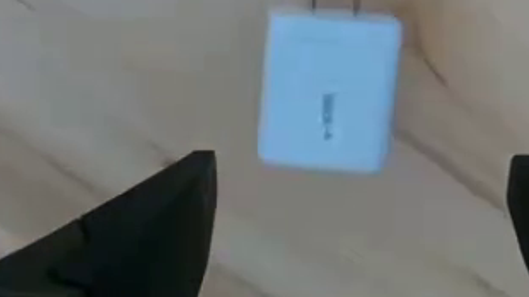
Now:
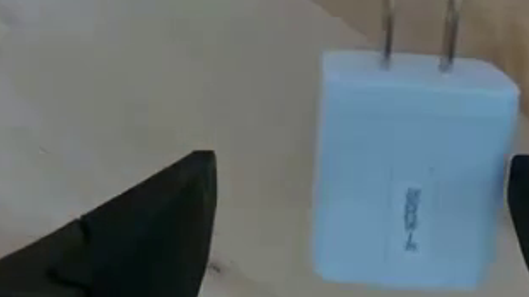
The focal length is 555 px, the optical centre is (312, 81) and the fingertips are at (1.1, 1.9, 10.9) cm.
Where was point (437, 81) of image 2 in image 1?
[348, 22]
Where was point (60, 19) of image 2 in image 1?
out of view
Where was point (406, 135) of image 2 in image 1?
[324, 56]
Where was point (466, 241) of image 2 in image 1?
[368, 133]
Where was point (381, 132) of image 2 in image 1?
[307, 54]
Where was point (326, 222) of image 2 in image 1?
[270, 120]
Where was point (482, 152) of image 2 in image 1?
[377, 69]
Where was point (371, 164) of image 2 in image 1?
[301, 77]
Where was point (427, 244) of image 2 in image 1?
[340, 134]
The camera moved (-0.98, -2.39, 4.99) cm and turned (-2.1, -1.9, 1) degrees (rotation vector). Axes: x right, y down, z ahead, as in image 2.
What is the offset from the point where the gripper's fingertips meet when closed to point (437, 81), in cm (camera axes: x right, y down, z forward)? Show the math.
In image 1: (348, 22)
Lens distortion: small
Without the rotation = (348, 22) rotated by (2.1, 1.9, -1) degrees = (366, 0)
Parallax in y = 0 - 81 = -81 px
Pixels from centre = 0 - 81 = -81 px
Depth = (focal length × move down - pixels from centre × move ahead) / parallax = (555 × (-2.39) - (-81) × 4.99) / (-81) = (-1326.45 - (-404.19)) / (-81) = -922.26 / (-81) = 11.4 cm
Right of the camera = (x - centre x) × depth / focal length = (437 - 312) × 11.4 / 555 = 2.6 cm
Down from the camera = (y - centre y) × depth / focal length = (81 - 81) × 11.4 / 555 = 0.0 cm
From the fingertips = (right, down, depth) - fingertips = (2.6, 0.0, 11.4) - (1.1, 1.9, 10.9) = (1.5, -1.9, 0.5) cm
Between the fingers? maybe
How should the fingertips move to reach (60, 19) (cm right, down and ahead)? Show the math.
In image 1: out of view, so can't triangulate
Depth ≈ 13.1 cm
Right of the camera = (x - centre x) × depth / focal length = (60 - 312) × 13.1 / 555 = -5.9 cm
Down from the camera = (y - centre y) × depth / focal length = (19 - 81) × 13.1 / 555 = -1.5 cm
From the fingertips = (right, down, depth) - fingertips = (-5.9, -1.5, 13.1) - (1.1, 1.9, 10.9) = (-7.0, -3.4, 2.2) cm
Between the fingers? no
